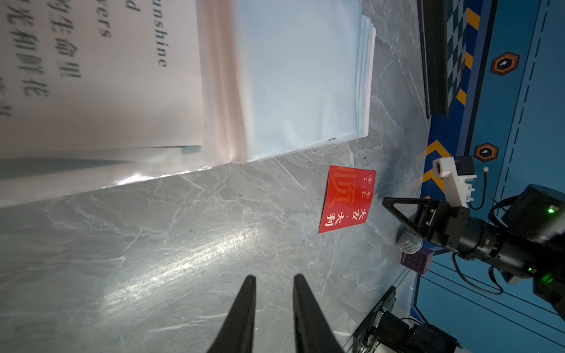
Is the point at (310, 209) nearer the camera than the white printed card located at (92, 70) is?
no
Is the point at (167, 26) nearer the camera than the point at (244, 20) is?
yes
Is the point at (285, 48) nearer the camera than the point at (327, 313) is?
yes
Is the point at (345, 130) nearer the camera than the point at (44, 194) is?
no
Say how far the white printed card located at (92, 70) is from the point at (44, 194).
about 6.5 cm
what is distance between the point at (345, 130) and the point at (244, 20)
about 16.8 cm
